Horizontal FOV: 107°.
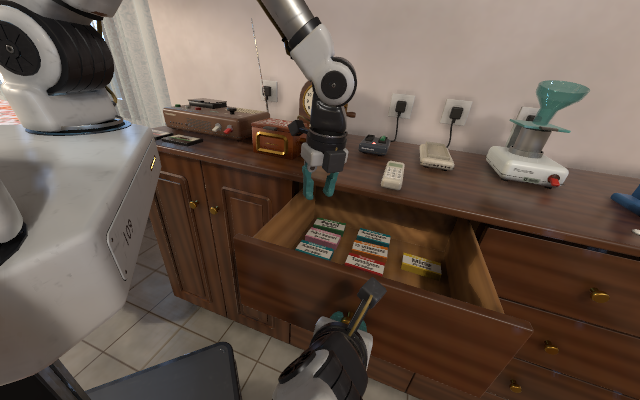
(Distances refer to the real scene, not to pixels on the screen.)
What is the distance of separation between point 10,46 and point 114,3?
133mm

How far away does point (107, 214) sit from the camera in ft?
0.636

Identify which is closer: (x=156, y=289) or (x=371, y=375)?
(x=371, y=375)

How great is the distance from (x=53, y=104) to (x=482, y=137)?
1.107m

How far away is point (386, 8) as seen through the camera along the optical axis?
31.66 inches

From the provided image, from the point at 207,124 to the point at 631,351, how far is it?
122.3cm

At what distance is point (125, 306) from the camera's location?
1.154m

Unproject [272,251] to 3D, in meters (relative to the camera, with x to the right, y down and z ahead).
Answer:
(-0.078, 0.085, 0.395)

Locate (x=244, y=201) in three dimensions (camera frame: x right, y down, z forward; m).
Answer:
(-0.222, 0.004, 0.704)

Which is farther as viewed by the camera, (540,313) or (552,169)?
(552,169)

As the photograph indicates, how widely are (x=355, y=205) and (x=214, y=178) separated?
16.73 inches

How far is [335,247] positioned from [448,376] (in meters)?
0.340

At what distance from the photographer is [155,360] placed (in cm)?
95.9

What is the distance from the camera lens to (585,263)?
0.472 metres

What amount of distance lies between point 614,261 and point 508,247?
0.168 metres

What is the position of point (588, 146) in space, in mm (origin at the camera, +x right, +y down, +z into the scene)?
(876, -175, 781)

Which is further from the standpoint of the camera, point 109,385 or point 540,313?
point 109,385

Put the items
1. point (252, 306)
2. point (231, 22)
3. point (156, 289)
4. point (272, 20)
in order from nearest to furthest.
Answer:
point (272, 20) < point (252, 306) < point (231, 22) < point (156, 289)

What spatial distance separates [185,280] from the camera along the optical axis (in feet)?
3.328

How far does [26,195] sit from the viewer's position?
19.9 centimetres

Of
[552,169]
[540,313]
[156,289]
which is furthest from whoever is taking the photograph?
[156,289]

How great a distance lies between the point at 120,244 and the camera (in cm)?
20.6

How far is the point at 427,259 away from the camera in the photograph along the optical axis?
60.6cm
